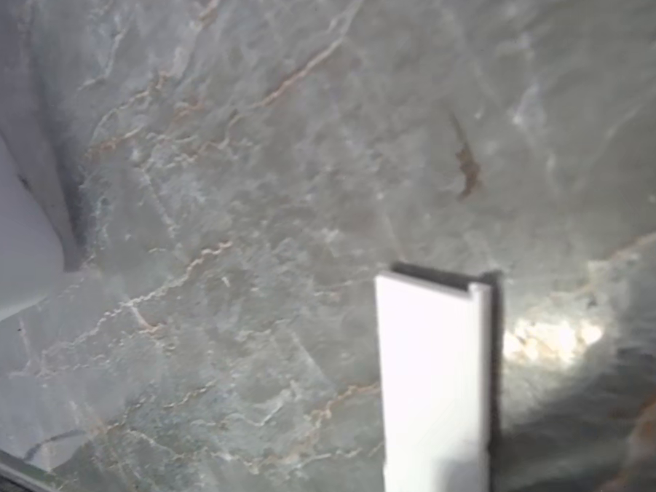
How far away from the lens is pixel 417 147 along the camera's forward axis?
86mm

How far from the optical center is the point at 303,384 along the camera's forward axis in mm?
128

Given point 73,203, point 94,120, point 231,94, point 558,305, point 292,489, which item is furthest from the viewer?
point 73,203

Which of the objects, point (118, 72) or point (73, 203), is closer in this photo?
point (118, 72)

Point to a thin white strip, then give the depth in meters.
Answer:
(433, 367), 0.091 meters

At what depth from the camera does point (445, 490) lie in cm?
9.6

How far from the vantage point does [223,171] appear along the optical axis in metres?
0.131

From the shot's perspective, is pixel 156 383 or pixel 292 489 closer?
pixel 292 489

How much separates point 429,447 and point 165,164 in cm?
10.1

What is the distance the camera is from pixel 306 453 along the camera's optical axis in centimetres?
13.4

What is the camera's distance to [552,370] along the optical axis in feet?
0.247

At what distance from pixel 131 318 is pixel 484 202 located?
5.82 inches

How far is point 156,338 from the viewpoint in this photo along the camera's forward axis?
18.3 centimetres

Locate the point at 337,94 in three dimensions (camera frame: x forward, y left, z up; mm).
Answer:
(98, -3, 27)

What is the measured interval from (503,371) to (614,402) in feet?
0.065

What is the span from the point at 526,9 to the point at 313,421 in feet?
0.333

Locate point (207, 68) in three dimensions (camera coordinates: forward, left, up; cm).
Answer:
(12.6, 2.6, 3.8)

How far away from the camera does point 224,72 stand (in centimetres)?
12.2
